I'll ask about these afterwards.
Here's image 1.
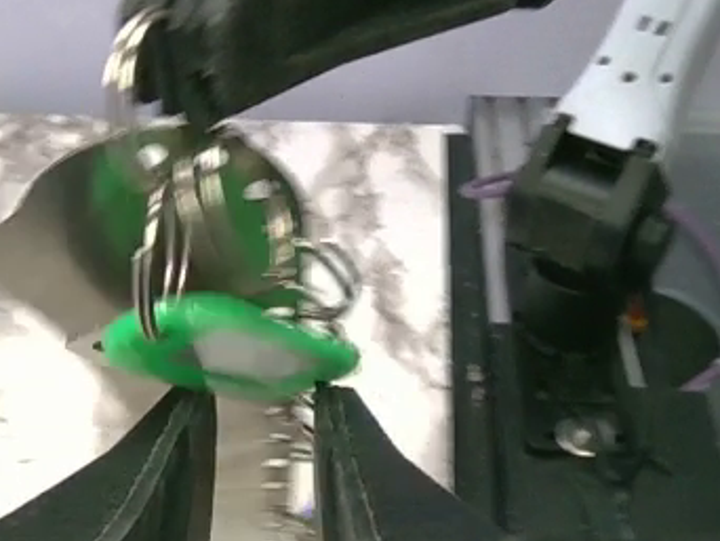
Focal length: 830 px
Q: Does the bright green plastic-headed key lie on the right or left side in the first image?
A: Left.
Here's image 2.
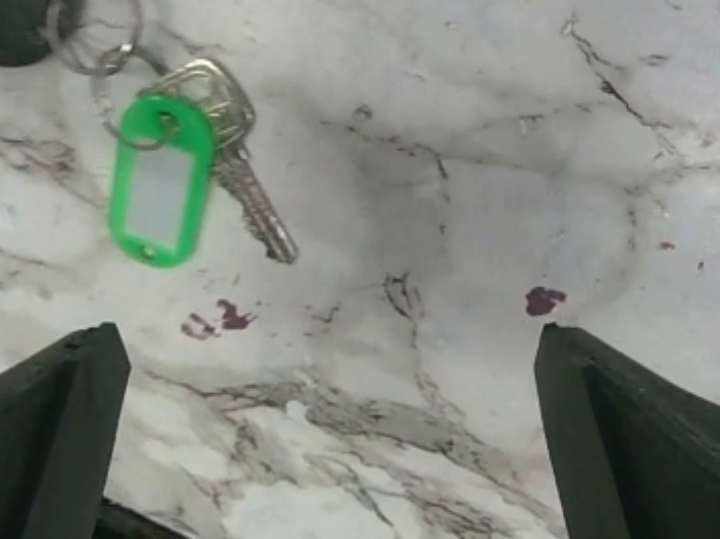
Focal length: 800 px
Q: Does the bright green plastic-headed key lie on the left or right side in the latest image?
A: Left.
